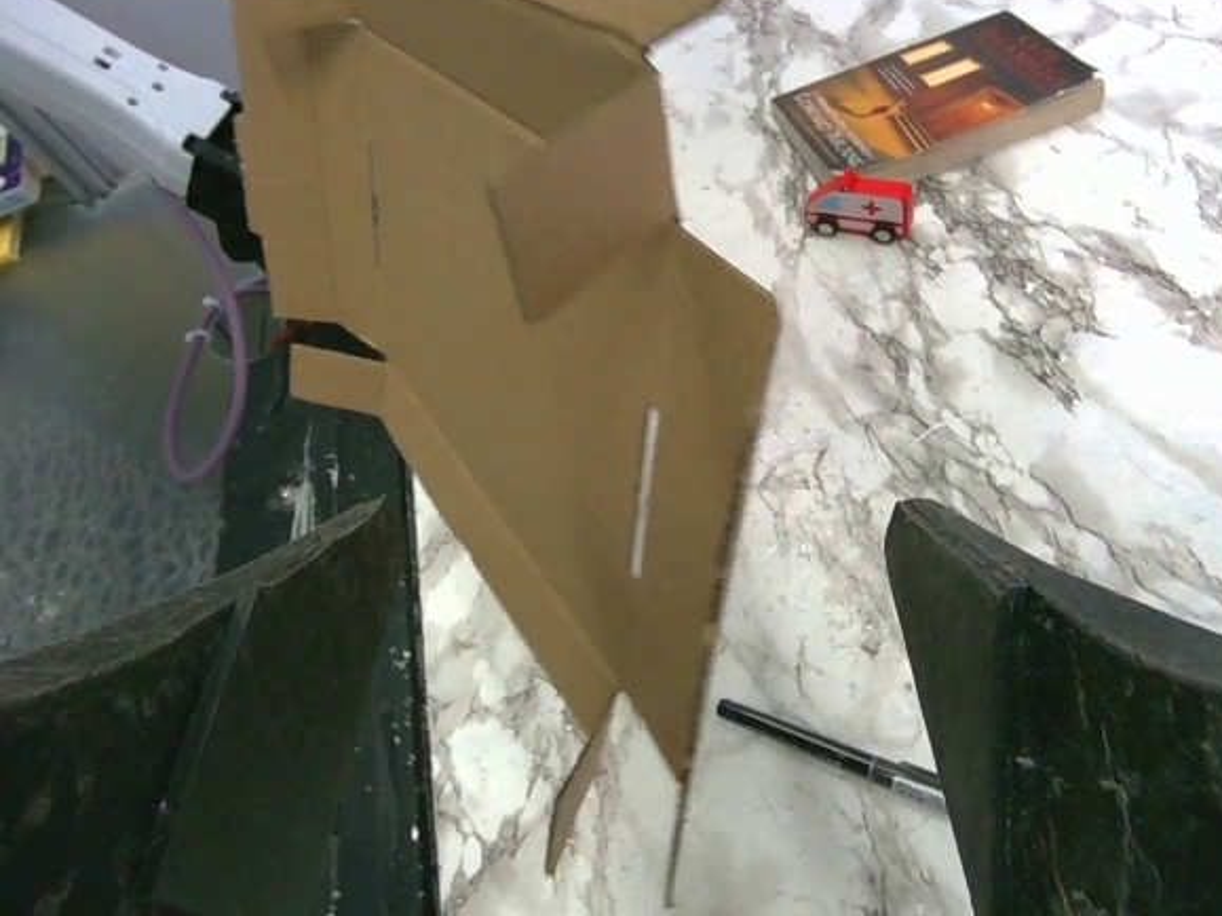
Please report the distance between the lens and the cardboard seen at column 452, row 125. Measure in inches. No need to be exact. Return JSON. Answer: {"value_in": 9}
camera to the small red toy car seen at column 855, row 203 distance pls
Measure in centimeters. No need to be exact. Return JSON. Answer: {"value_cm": 53}
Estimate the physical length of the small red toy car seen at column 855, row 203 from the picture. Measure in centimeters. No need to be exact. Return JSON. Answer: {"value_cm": 7}
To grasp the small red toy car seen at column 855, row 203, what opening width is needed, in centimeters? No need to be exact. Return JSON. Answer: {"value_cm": 4}
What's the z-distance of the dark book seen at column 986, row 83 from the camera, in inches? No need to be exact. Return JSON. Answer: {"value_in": 23}
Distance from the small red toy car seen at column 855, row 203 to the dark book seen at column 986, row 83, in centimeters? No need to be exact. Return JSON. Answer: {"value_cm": 15}
